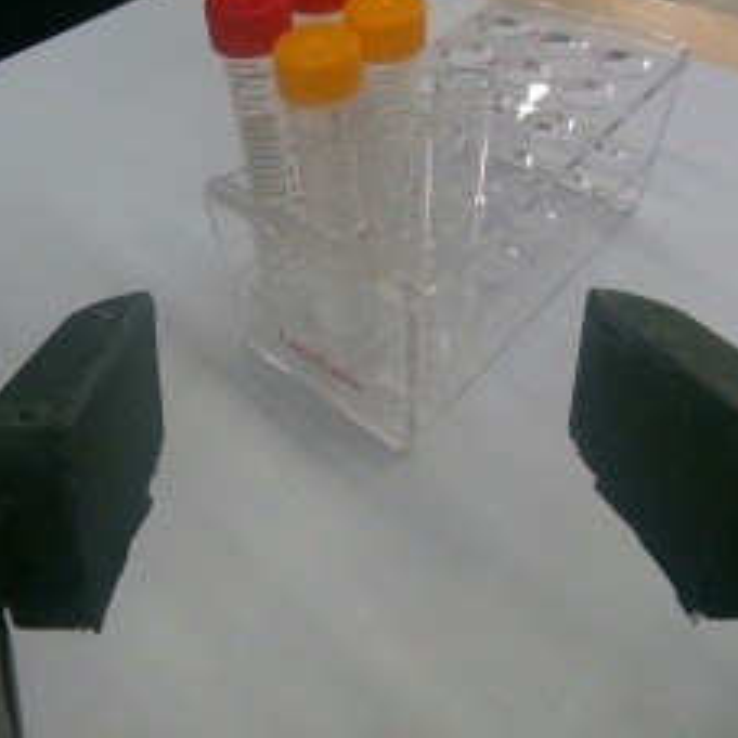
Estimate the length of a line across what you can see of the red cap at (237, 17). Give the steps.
True span ≈ 2.0 cm
Opposite edges: (206, 17), (290, 17)
Span in pixels = 290 - 206 = 84 px
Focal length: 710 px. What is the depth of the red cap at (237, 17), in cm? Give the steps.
Distance = focal length × true span / span in pixels = 710 × 2.0 / 84 = 16.9 cm
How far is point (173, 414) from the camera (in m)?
0.25
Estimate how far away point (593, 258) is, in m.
0.28
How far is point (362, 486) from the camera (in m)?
0.22
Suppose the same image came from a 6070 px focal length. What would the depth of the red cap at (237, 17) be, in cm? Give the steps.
Distance = focal length × true span / span in pixels = 6070 × 2.0 / 84 = 144.5 cm
